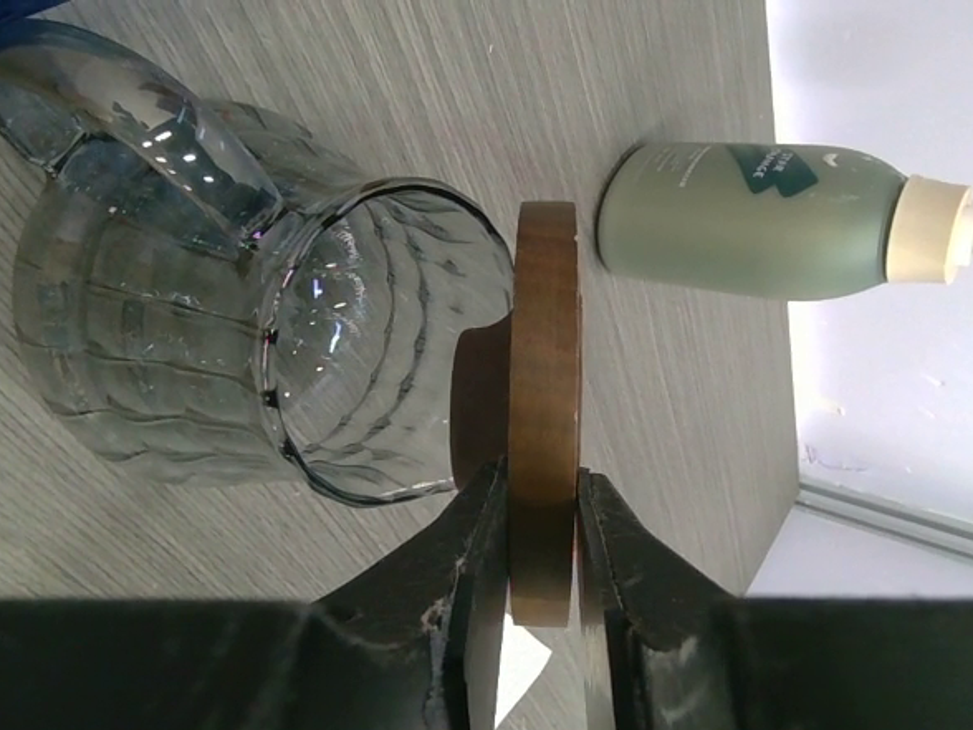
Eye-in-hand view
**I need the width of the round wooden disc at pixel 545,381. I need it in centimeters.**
1.3 centimeters.

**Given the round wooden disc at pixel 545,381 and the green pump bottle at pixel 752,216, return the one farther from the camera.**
The green pump bottle.

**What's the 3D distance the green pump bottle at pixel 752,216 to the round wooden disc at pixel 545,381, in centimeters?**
22.8 centimeters.

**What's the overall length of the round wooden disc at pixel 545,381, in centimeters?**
8.3 centimeters.

